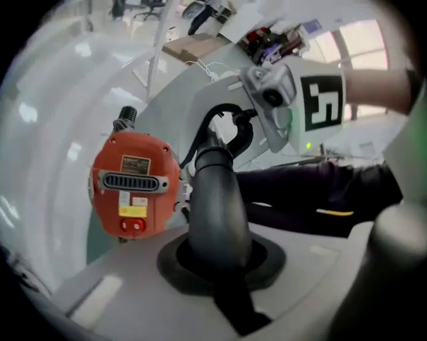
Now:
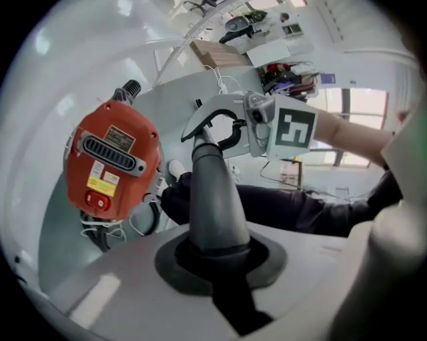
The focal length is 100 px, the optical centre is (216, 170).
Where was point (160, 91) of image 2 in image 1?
[155, 104]
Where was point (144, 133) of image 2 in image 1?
[156, 151]
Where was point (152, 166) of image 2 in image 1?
[174, 178]
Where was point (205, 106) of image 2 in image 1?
moved
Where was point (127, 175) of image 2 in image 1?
[154, 194]
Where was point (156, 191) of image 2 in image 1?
[184, 197]
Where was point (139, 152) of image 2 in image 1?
[157, 170]
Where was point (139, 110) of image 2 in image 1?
[143, 131]
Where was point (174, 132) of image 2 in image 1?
[183, 137]
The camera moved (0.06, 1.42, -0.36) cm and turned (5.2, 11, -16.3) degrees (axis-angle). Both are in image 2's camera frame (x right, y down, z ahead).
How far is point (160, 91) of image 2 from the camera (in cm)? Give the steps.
Match in image 1: (155, 104)
Lens distortion: too large to triangulate
Depth ≈ 55.4 cm
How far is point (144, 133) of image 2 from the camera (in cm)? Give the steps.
Match in image 1: (156, 151)
Lens distortion: too large to triangulate
Depth ≈ 18.8 cm
